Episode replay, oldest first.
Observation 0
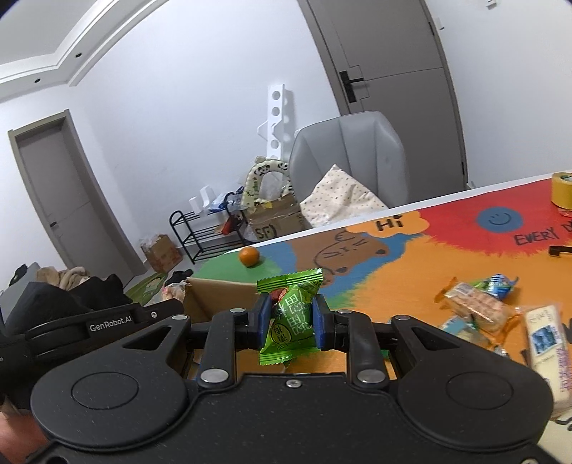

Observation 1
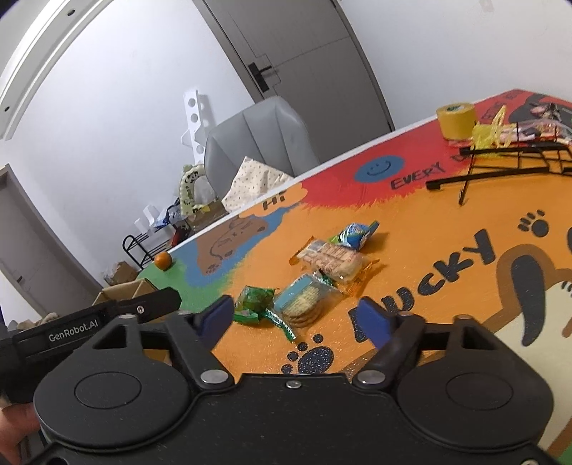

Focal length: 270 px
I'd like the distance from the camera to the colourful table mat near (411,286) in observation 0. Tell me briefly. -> Approximately 34 centimetres.
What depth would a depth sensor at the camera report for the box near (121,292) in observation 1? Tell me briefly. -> 35 centimetres from the camera.
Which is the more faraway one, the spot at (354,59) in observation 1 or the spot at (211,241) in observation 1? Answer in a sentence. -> The spot at (354,59) in observation 1 is deeper.
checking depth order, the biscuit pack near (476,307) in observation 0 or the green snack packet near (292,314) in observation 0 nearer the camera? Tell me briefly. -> Looks like the green snack packet.
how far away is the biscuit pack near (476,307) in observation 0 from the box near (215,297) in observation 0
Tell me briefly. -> About 32 centimetres.
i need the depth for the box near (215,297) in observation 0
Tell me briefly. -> Roughly 34 centimetres from the viewpoint.
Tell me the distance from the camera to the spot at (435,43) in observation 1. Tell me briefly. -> About 76 centimetres from the camera.
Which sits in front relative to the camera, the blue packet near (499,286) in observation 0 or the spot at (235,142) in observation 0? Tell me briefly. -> The blue packet near (499,286) in observation 0, I think.
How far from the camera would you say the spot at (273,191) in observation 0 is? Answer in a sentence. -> It's roughly 182 centimetres from the lens.
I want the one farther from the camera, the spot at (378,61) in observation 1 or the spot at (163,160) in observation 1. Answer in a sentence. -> It's the spot at (163,160) in observation 1.
